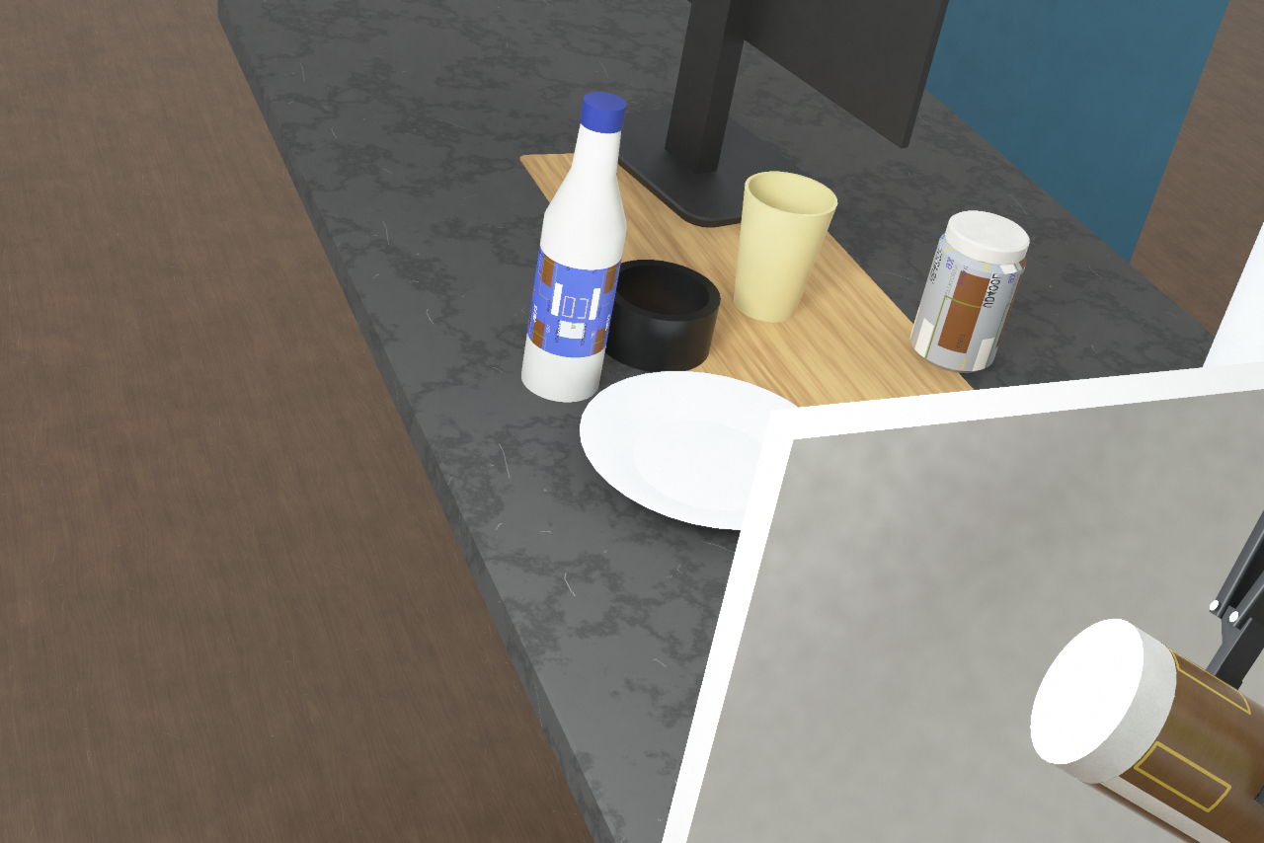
* **lens-to-monitor seen at column 808, row 41 distance:** 1.42 metres
* **lens-to-jar seen at column 970, row 291 distance:** 1.30 metres
* **lens-to-surface at column 1044, row 805 distance:** 0.87 metres
* **lens-to-surface at column 666, row 54 distance:** 1.82 metres
